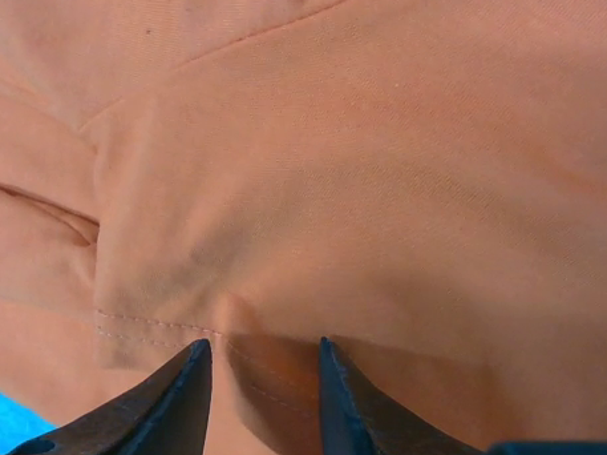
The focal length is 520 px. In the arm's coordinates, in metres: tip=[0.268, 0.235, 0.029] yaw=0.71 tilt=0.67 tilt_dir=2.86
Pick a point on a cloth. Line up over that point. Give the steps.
Cloth: pixel (432, 172)
Spot straight below the gripper: (272, 344)
Error right in the image ≈ 0.041 m
Error up in the image ≈ 0.052 m
Image right, in the arm's axes = (cos(yaw), sin(yaw)) = (cos(0.71), sin(0.71)) = (0.758, 0.652)
Image up, in the arm's axes = (-sin(yaw), cos(yaw)) = (-0.652, 0.758)
Move = error right · image right + error up · image up = 0.041 · (0.758, 0.652) + 0.052 · (-0.652, 0.758) = (-0.003, 0.066) m
New position = tip + move = (0.268, 0.235) + (-0.003, 0.066) = (0.265, 0.301) m
Length of the move = √((-0.003)² + 0.066²) = 0.066 m
Lined up already (within 0.02 m)? 0.066 ≥ 0.02, so no
